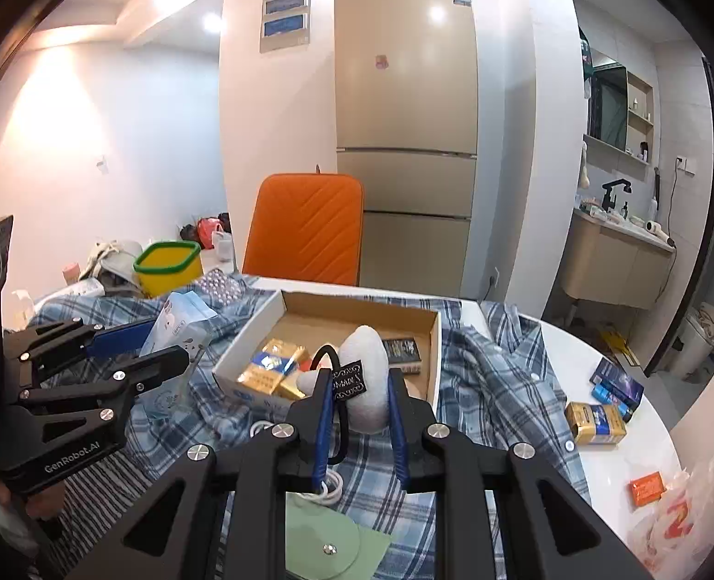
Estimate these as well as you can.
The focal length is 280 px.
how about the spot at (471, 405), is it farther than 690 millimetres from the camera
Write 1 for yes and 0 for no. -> 0
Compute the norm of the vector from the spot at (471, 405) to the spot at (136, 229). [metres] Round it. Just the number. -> 3.04
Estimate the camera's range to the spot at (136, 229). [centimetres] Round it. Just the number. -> 213
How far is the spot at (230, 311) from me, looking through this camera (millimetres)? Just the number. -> 439
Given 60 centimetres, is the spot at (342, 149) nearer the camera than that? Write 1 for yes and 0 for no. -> 0
